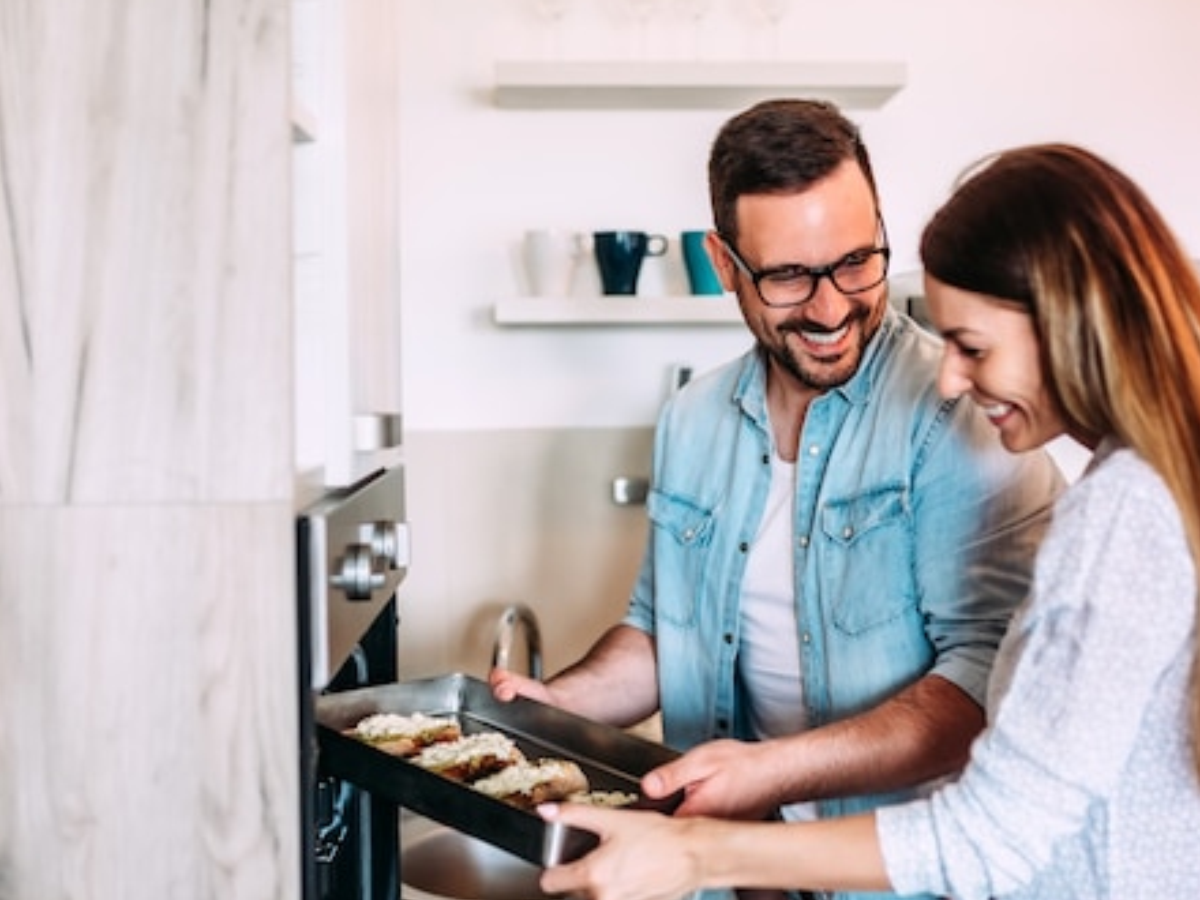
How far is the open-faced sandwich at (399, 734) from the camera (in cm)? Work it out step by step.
Endpoints: (350, 734), (462, 731)
Actual size ≈ 9.9 cm
Size in the image = √((462 − 350)² + (734 − 731)²) = 112 px
Focal length ≈ 1450 px
Depth = focal length × actual size / size in the image = 1450 × 9.9 / 112 = 128.2 cm
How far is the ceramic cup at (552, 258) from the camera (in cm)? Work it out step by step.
Endpoints: (551, 229), (551, 297)
Actual size ≈ 11.7 cm
Size in the image = 297 − 229 = 68 px
Depth = focal length × actual size / size in the image = 1450 × 11.7 / 68 = 249.5 cm
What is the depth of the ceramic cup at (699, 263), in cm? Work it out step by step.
Endpoints: (693, 230), (707, 296)
Actual size ≈ 11.7 cm
Size in the image = √((707 − 693)² + (296 − 230)²) = 67 px
Depth = focal length × actual size / size in the image = 1450 × 11.7 / 67 = 253.2 cm
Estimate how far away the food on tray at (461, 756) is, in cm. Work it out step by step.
Endpoints: (419, 767), (512, 740)
Actual size ≈ 8.6 cm
Size in the image = √((512 − 419)² + (767 − 740)²) = 97 px
Depth = focal length × actual size / size in the image = 1450 × 8.6 / 97 = 128.6 cm
